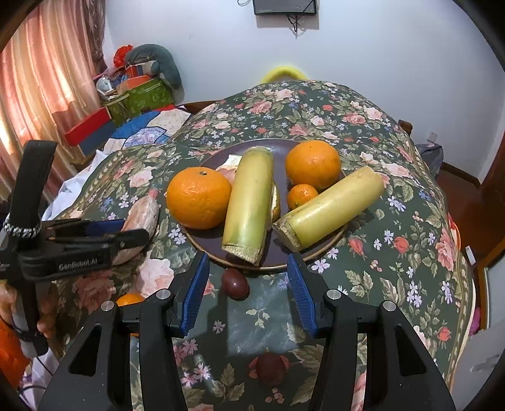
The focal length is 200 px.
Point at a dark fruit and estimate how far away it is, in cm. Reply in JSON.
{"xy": [235, 283], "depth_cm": 14.3}
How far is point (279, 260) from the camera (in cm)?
15.9
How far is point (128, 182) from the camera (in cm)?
26.1
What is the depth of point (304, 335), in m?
0.12
